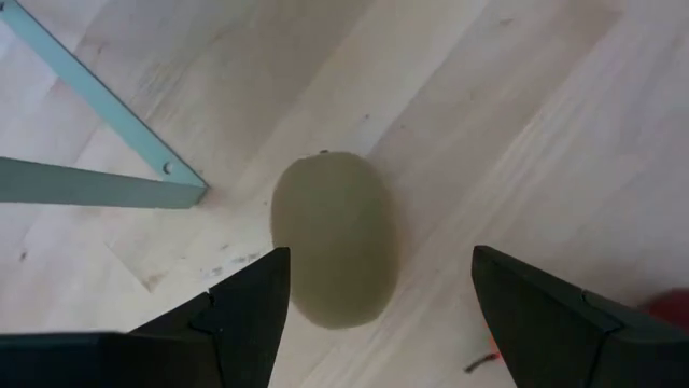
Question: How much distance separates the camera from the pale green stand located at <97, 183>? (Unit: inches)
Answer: 4.8 inches.

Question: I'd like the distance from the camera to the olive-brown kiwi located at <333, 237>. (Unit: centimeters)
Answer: 15.2 centimeters.

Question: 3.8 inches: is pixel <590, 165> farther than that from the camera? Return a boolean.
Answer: True

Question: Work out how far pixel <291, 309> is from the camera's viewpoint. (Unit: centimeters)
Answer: 17.6 centimeters.

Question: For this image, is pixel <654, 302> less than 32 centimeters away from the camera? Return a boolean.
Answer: True

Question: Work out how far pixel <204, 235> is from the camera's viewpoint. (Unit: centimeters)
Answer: 18.9 centimeters.

